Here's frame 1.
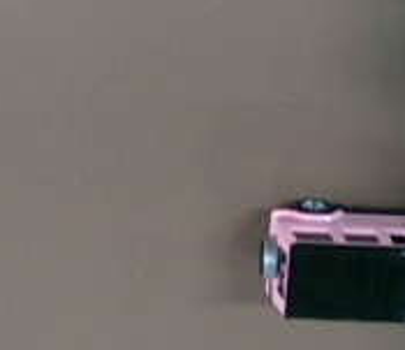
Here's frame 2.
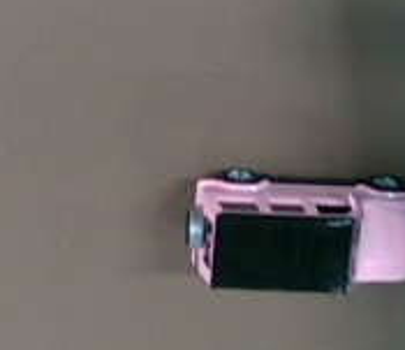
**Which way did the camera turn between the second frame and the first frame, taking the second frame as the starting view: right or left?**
left

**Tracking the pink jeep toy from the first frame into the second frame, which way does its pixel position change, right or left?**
left

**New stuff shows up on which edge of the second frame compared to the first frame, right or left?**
right

